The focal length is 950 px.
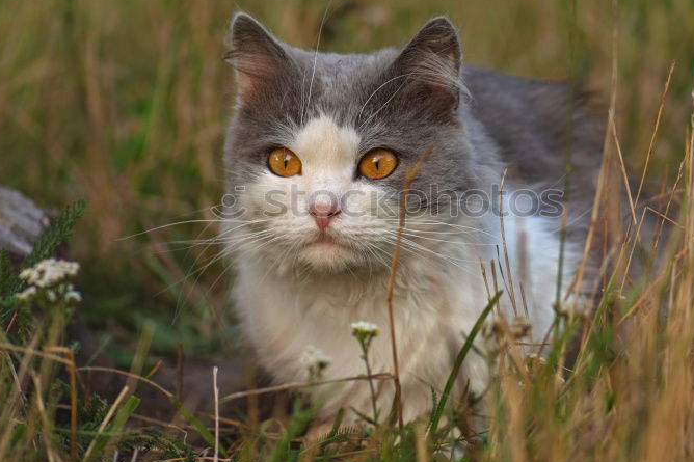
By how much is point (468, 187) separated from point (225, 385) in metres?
0.99

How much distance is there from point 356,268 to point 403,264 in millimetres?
112

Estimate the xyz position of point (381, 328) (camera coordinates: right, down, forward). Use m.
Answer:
(0.09, 0.24, 2.34)

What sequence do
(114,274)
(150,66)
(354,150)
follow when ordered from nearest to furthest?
(354,150) < (114,274) < (150,66)

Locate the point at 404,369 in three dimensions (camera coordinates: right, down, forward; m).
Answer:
(0.14, 0.33, 2.30)

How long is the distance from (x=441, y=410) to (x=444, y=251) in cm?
50

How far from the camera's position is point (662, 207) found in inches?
111

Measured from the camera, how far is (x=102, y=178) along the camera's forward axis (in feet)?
12.1

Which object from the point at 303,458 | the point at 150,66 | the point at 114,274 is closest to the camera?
the point at 303,458

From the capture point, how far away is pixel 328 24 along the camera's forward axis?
12.3 ft

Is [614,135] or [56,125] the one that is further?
[56,125]

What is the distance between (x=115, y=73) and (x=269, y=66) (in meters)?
1.95

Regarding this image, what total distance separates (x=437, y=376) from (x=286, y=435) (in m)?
0.70

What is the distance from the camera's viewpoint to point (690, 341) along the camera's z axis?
175cm

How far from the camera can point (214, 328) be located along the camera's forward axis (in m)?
3.33

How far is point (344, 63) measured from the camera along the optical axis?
2.48 meters

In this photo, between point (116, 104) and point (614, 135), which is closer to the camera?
point (614, 135)

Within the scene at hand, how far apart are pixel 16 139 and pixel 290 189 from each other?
81.9 inches

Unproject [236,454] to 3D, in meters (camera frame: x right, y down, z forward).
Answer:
(-0.24, 0.49, 2.10)

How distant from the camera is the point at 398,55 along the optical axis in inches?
90.1

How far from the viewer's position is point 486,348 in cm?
195

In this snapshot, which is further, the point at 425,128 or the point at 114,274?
the point at 114,274

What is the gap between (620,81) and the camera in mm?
4120
